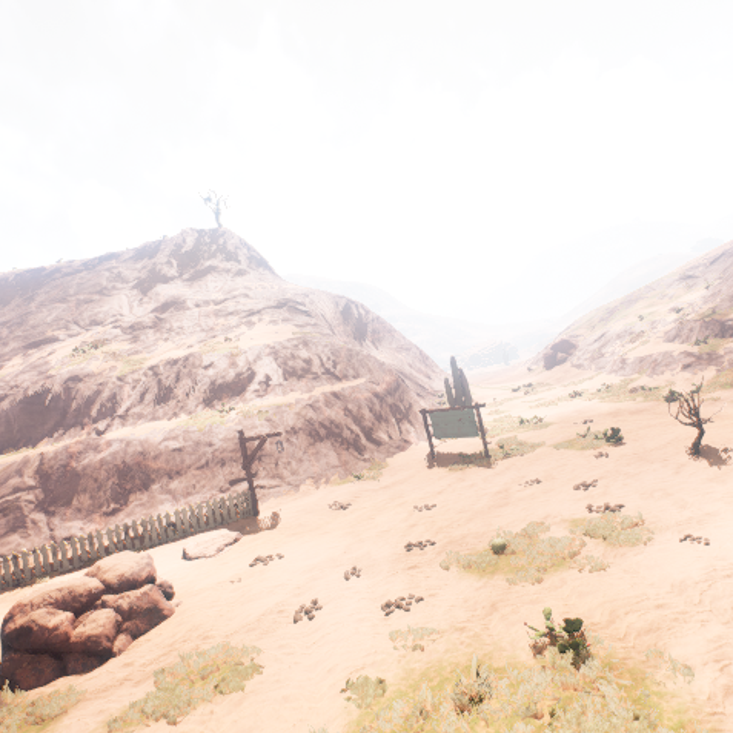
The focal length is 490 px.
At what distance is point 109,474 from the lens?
67.6 ft

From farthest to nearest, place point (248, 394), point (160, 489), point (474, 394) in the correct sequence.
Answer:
point (474, 394) → point (248, 394) → point (160, 489)

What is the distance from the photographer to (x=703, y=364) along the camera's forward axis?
25.0 m

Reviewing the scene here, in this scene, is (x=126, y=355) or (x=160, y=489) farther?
(x=126, y=355)

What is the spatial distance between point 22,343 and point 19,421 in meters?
11.3

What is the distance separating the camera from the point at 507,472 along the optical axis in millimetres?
16785

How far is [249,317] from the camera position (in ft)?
114

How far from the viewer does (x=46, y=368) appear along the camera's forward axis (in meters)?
30.4

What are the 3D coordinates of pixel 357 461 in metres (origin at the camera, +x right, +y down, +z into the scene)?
(-0.31, 4.05, 21.76)

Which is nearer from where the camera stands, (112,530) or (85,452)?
(112,530)

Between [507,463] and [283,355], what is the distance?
1397 cm

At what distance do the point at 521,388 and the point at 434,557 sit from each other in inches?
1266

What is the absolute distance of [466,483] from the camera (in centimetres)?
1668

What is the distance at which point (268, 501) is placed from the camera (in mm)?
19349

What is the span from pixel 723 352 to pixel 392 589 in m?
23.6

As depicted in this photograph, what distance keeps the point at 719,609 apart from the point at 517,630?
2958mm

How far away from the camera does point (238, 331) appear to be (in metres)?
31.9

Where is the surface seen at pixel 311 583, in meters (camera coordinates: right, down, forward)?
(-1.18, 4.80, 11.58)

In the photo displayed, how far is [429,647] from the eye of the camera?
8040mm

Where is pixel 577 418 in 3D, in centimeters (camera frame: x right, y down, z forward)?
(1025, 250, 2327)

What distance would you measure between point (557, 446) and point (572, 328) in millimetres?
43089

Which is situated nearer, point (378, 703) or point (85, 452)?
point (378, 703)

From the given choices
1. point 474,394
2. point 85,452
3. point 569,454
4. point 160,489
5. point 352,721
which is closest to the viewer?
point 352,721
